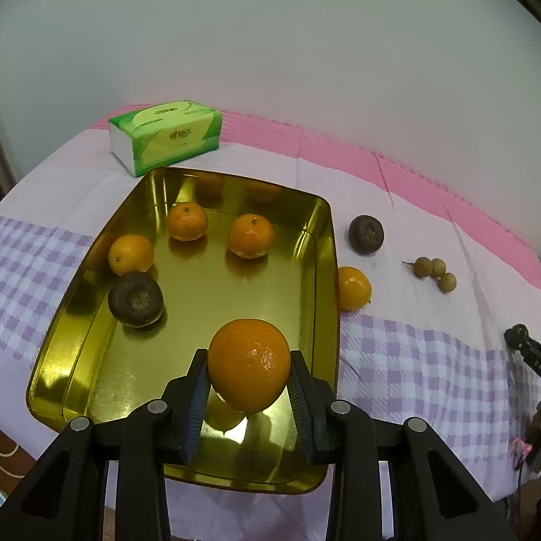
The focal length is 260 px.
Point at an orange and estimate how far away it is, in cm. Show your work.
Position in the image: (247, 360)
Endpoints: (207, 366), (289, 366)
Span in the image = 289 - 207 = 82 px
Real span ≈ 3.3 cm
Depth = focal length × real span / span in the image = 260 × 3.3 / 82 = 10.5 cm
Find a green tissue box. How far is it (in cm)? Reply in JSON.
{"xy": [160, 135], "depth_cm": 26.3}
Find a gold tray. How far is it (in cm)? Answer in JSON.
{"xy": [98, 368], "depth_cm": 16.4}
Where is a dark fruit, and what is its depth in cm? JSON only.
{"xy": [136, 299], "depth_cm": 17.2}
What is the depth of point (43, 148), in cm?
55.9
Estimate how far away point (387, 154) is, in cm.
43.3
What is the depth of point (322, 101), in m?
0.39
